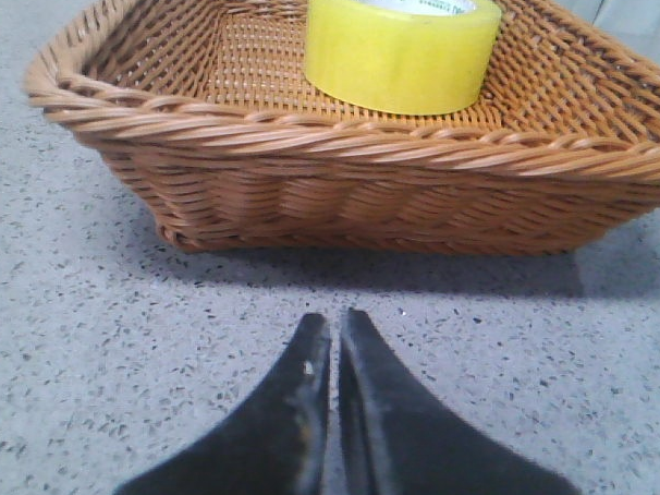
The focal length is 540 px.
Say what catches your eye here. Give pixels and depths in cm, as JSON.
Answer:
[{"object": "brown wicker basket", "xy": [344, 180], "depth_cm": 16.2}, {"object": "yellow tape", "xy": [404, 47], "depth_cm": 27.2}]

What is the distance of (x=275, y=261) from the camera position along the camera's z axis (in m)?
0.201

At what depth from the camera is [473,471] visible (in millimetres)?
58

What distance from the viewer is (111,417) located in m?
0.145

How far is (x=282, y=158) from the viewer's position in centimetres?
15.1

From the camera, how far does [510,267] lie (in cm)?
21.4

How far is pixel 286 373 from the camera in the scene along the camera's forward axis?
0.280 ft

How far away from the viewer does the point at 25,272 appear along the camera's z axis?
18.2cm

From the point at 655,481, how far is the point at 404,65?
21.0cm

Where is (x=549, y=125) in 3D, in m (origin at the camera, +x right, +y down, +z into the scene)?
(0.111, -0.062, 0.270)

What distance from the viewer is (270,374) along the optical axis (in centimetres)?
8.6

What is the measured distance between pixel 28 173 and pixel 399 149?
16.2cm

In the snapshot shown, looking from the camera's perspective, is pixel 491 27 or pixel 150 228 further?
pixel 491 27

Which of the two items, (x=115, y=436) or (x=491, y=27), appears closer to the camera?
(x=115, y=436)

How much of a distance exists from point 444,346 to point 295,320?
0.163ft

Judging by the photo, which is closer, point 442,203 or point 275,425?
point 275,425

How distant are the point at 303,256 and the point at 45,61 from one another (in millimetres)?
105

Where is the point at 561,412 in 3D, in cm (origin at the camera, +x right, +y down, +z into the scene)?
(6.9, 4.9, 16.3)
